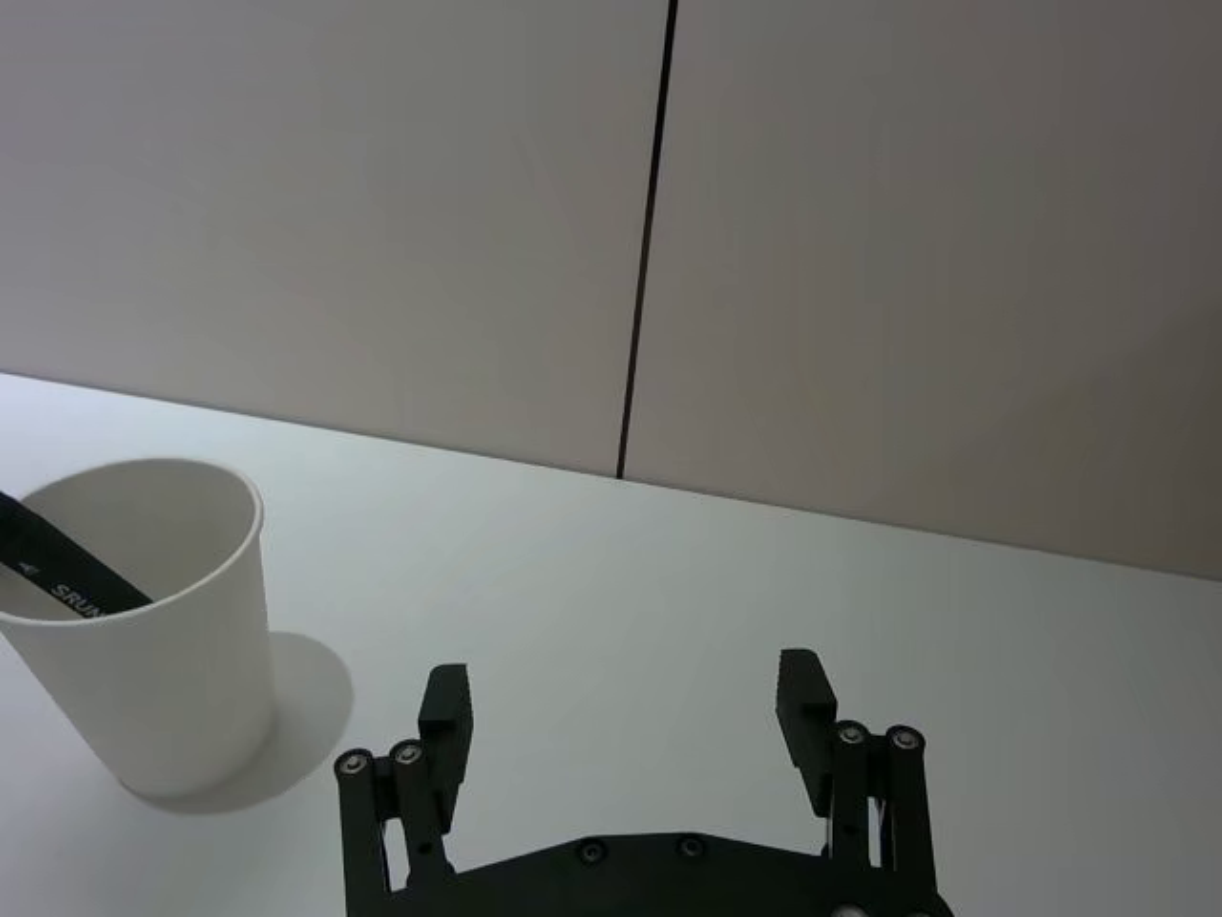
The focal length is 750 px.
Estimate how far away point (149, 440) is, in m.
0.491
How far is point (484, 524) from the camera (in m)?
0.449
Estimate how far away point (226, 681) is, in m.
0.275
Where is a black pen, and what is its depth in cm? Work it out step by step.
Position in the image: (35, 549)
Edge pixels: (46, 590), (77, 544)
Size in pixels = √((77 - 46)² + (590 - 544)²) = 55 px
Actual size ≈ 1.8 cm
Distance from the camera = focal length × actual size / size in pixels = 750 × 1.8 / 55 = 24.5 cm
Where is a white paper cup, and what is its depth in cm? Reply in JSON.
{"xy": [163, 682], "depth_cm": 25.1}
